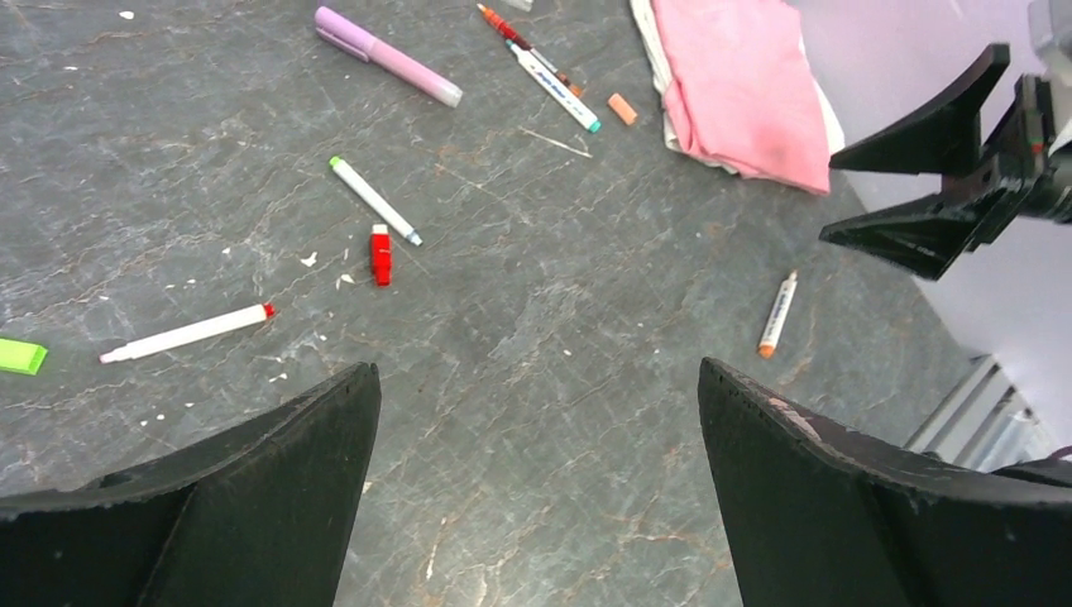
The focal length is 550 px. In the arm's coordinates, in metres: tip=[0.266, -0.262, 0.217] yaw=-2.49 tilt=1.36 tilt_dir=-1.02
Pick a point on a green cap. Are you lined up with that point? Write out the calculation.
Green cap: at (20, 354)
Going straight down, the gripper lands at: (397, 480)
Offset right in the picture ≈ -0.184 m
Offset up in the picture ≈ 0.045 m
Picture right, in the arm's axes = (cos(yaw), sin(yaw)) = (cos(-2.49), sin(-2.49)) = (-0.795, -0.606)
Picture up, in the arm's axes = (-sin(yaw), cos(yaw)) = (0.606, -0.795)
Move = offset right · picture right + offset up · picture up = -0.184 · (-0.795, -0.606) + 0.045 · (0.606, -0.795) = (0.174, 0.076) m
New position = tip + move = (0.266, -0.262) + (0.174, 0.076) = (0.440, -0.186) m
Length of the move = √(0.174² + 0.076²) = 0.190 m
Lined up (within 0.02 m)? 0.190 ≥ 0.02, so no
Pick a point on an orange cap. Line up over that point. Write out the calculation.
Orange cap: at (620, 104)
Going straight down, the gripper lands at: (397, 480)
Offset right in the picture ≈ 0.165 m
Offset up in the picture ≈ 0.345 m
Picture right, in the arm's axes = (cos(yaw), sin(yaw)) = (cos(-2.49), sin(-2.49)) = (-0.795, -0.606)
Picture up, in the arm's axes = (-sin(yaw), cos(yaw)) = (0.606, -0.795)
Move = offset right · picture right + offset up · picture up = 0.165 · (-0.795, -0.606) + 0.345 · (0.606, -0.795) = (0.078, -0.374) m
New position = tip + move = (0.266, -0.262) + (0.078, -0.374) = (0.344, -0.636) m
Length of the move = √(0.078² + (-0.374)²) = 0.382 m
Already lined up (within 0.02 m)? 0.382 ≥ 0.02, so no
